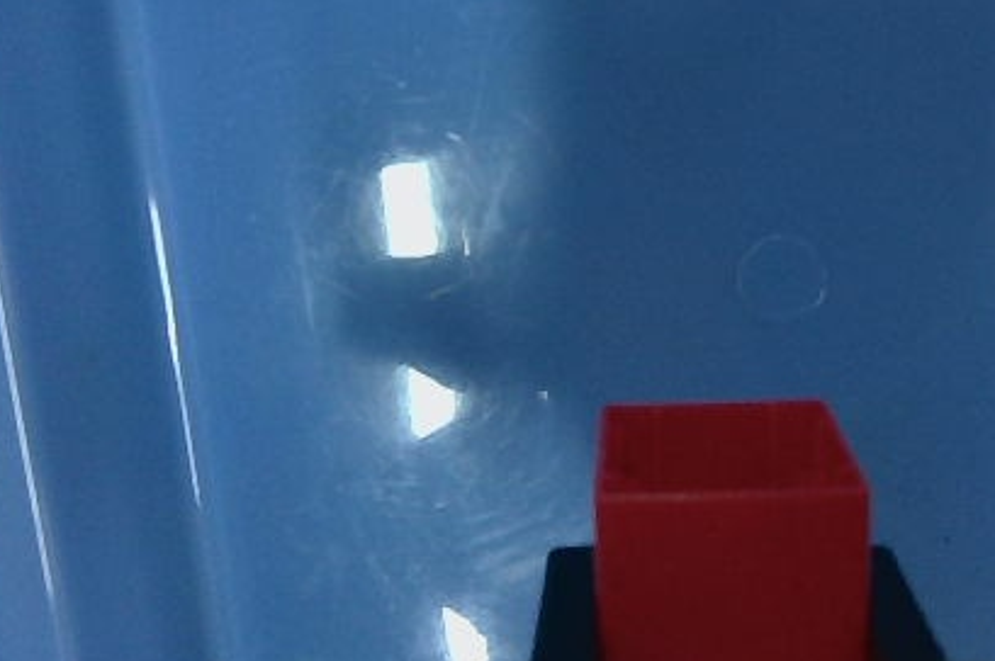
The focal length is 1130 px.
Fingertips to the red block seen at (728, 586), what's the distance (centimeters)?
3.2 cm

